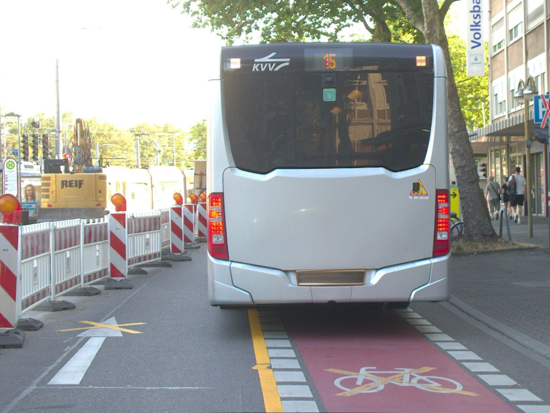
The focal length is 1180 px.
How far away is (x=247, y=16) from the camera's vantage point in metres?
40.1

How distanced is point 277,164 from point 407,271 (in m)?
1.66

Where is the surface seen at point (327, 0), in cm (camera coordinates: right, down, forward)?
(151, -592, 3401)

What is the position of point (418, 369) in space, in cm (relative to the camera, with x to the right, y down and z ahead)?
(125, 141, 1027)

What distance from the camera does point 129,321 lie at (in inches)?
540

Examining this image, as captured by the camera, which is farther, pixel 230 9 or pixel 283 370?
pixel 230 9

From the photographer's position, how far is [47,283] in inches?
562

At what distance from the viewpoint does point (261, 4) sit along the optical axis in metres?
36.9

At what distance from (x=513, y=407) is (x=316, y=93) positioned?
13.8 ft

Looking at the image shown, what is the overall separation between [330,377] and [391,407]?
134cm

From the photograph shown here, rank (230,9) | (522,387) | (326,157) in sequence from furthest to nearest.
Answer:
1. (230,9)
2. (326,157)
3. (522,387)

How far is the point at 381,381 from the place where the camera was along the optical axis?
379 inches

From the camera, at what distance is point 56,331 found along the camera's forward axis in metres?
12.7

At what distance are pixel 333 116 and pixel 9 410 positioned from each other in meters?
4.68

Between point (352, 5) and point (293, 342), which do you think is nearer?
point (293, 342)

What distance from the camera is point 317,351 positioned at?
11.3 meters

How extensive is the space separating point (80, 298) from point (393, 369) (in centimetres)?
749

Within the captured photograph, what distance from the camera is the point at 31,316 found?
42.5ft

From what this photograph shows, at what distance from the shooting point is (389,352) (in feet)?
37.3

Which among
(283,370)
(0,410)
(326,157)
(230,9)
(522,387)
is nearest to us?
(0,410)

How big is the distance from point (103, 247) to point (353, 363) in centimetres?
831

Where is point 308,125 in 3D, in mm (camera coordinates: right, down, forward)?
(325, -789, 11581)

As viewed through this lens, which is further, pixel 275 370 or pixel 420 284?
pixel 420 284
